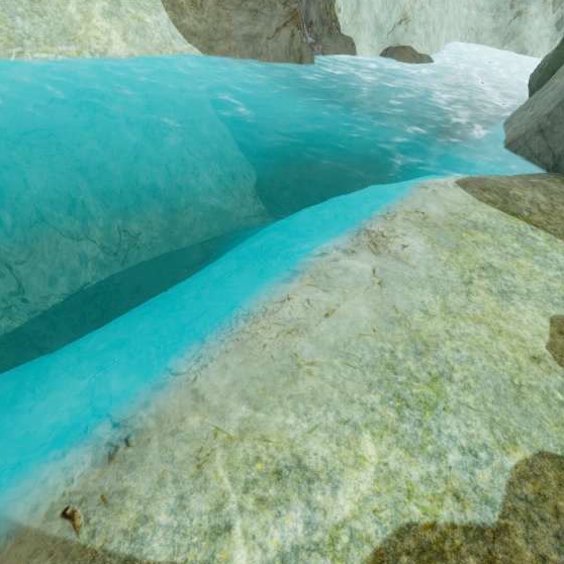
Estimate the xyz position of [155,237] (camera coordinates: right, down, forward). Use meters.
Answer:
(-5.30, -1.89, 13.27)

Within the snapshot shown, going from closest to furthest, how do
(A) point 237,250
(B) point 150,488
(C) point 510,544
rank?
(B) point 150,488
(C) point 510,544
(A) point 237,250

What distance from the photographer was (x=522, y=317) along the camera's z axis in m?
6.17

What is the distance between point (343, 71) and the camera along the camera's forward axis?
1956 centimetres

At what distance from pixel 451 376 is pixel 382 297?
163cm

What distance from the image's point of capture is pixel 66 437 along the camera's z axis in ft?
13.5

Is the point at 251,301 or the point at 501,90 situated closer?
the point at 251,301

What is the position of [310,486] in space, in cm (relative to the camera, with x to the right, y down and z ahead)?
(31, 223, 365)

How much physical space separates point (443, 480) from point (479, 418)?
1.14 metres

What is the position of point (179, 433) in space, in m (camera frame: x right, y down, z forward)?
(-1.24, 1.81, 3.93)

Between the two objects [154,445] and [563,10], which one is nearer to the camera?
[154,445]

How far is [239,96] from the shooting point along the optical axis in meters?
16.0

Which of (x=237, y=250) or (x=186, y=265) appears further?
(x=186, y=265)

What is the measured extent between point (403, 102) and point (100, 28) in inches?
694

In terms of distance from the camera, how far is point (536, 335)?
5936 millimetres

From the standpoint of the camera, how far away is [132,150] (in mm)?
12473

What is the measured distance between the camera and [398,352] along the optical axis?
5.15 metres

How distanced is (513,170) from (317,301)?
1228cm

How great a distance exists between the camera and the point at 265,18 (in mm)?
15945

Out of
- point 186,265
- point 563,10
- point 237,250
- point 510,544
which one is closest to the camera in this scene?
point 510,544

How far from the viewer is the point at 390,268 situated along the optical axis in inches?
258

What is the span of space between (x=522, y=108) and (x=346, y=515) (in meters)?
17.4

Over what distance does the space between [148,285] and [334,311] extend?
947 centimetres
